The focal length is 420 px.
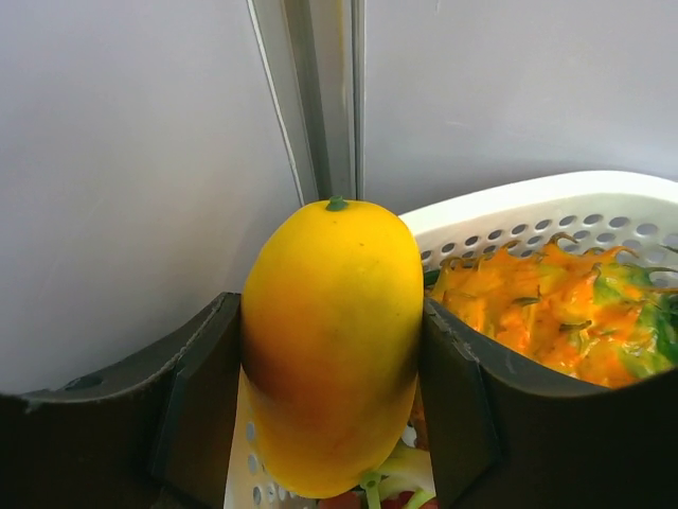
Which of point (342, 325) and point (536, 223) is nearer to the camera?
point (342, 325)

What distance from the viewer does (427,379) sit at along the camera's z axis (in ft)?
0.416

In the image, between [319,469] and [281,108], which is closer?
[319,469]

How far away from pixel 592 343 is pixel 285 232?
0.344 ft

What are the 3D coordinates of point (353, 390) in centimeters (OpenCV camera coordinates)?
(0.4, 3.6, 11.3)

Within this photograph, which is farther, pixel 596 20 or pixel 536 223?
pixel 536 223

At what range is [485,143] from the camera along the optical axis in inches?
7.74

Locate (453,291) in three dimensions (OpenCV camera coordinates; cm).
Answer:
(4.5, 1.3, 16.3)

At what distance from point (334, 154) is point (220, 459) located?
0.464 ft

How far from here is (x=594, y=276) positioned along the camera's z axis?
0.145 meters

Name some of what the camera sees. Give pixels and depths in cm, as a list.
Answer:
- mango [331,276]: 10.7 cm

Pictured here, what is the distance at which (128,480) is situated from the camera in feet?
0.216

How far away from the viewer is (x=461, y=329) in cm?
11.1

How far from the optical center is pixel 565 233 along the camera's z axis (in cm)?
19.6

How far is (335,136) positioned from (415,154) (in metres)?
0.048

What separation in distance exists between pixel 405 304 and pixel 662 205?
0.460ft

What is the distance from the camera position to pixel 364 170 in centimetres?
23.9

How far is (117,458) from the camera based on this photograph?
0.061 meters
